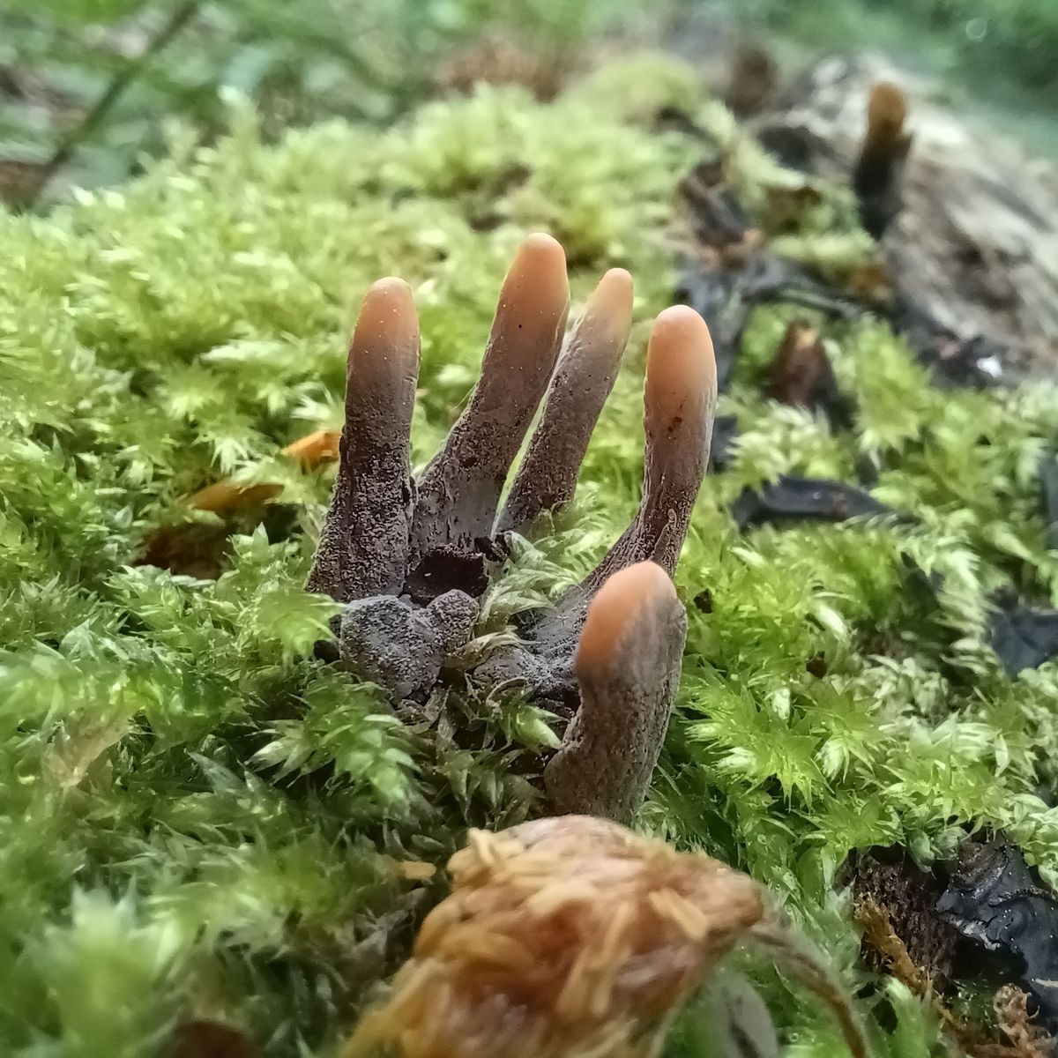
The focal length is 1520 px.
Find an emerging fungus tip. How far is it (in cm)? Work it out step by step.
Pixel: (571, 406)
Endpoints: (520, 531), (624, 271)
Size in pixels = sqrt((624 - 520)**2 + (531 - 271)**2) = 280 px
Physical size ~ 3.0 cm
Distance from the camera = focal length * physical size / size in pixels = 1520 * 3.0 / 280 = 16.3 cm
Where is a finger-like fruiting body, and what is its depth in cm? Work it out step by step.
Pixel: (496, 406)
Endpoints: (413, 570), (556, 243)
Size in pixels = sqrt((556 - 413)**2 + (570 - 243)**2) = 357 px
Physical size ~ 3.8 cm
Distance from the camera = focal length * physical size / size in pixels = 1520 * 3.8 / 357 = 16.2 cm
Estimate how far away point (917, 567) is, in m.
0.200
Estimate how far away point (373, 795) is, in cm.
14.1
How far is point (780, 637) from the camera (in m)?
0.178
